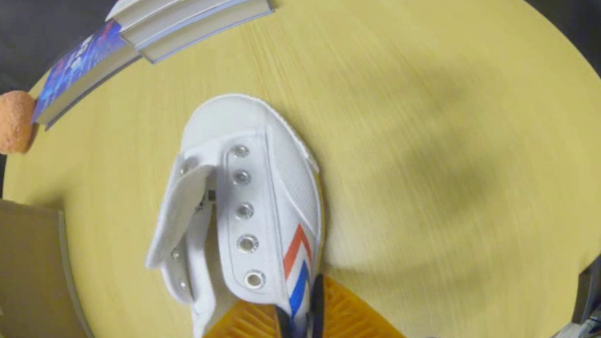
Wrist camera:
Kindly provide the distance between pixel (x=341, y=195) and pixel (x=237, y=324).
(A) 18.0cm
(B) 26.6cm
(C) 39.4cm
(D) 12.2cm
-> (D) 12.2cm
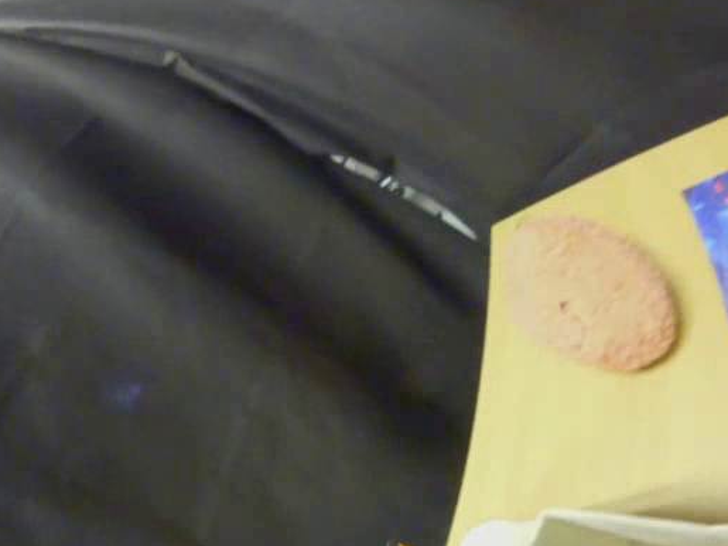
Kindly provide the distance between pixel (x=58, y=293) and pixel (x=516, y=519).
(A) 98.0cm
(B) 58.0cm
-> (B) 58.0cm
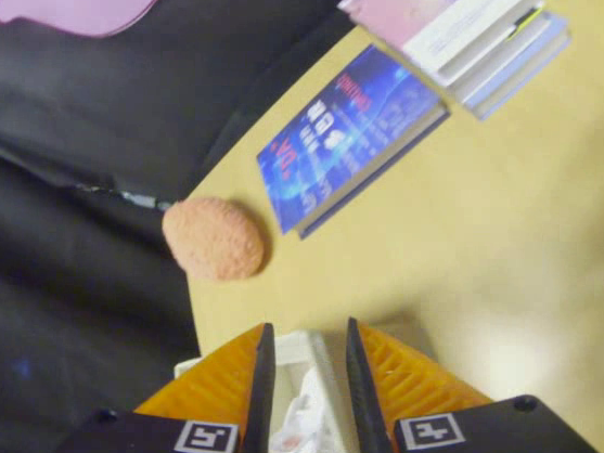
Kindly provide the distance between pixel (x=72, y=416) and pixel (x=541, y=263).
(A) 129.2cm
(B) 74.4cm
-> (B) 74.4cm
